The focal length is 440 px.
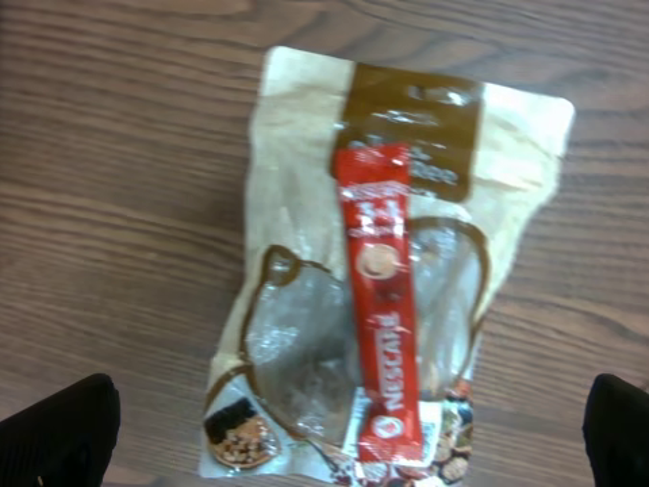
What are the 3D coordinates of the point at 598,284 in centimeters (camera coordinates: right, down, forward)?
(14.9, 2.2, 23.0)

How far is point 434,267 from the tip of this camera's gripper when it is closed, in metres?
0.13

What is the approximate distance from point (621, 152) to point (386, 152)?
0.13m

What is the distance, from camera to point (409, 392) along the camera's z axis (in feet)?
0.69

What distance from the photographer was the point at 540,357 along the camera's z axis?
0.787 ft

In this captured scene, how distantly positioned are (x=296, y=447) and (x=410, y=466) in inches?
2.40

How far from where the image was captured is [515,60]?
0.713 ft

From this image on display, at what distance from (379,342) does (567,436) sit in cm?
13.7

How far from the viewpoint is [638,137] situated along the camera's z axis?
217 mm

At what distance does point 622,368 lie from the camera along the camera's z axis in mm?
236

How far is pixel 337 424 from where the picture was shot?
0.735ft

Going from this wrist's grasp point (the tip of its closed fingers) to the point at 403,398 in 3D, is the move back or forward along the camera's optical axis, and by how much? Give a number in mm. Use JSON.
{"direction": "forward", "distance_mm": 114}

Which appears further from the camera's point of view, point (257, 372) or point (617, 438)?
point (257, 372)

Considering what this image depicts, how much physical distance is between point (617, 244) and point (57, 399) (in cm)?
25.3

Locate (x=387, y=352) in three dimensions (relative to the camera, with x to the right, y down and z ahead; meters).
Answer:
(0.030, 0.051, 0.206)

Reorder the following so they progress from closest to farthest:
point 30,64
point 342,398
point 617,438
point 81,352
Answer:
point 617,438 → point 342,398 → point 30,64 → point 81,352

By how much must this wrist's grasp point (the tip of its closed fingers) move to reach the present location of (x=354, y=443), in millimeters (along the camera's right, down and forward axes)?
(12, 69, 129)

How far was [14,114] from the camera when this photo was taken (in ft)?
0.81

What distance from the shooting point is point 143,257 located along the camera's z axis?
25.3 cm

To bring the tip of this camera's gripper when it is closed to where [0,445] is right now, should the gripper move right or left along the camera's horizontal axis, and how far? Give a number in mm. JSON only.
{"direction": "left", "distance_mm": 51}

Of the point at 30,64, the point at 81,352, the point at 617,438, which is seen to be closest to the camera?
the point at 617,438

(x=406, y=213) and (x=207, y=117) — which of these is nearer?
(x=406, y=213)

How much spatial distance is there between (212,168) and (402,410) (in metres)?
0.16

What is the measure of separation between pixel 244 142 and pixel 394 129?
3.18 inches

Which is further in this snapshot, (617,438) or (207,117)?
(207,117)

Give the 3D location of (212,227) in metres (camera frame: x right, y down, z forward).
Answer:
(-0.061, -0.009, 0.246)

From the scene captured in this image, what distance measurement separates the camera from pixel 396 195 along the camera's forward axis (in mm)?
199
